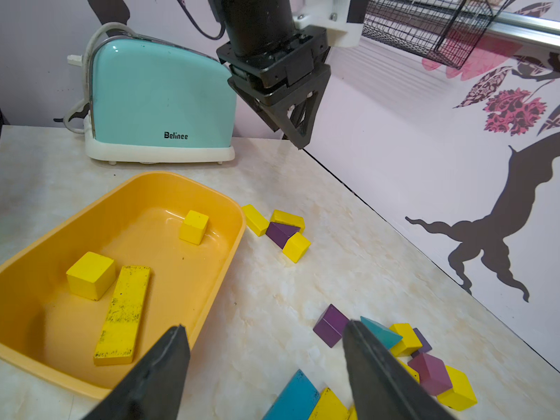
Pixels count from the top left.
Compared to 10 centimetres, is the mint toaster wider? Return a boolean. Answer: true
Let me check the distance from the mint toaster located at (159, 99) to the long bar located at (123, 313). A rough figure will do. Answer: 31 centimetres
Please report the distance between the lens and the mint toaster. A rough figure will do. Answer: 40 centimetres
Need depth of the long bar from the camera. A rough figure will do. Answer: 23 centimetres
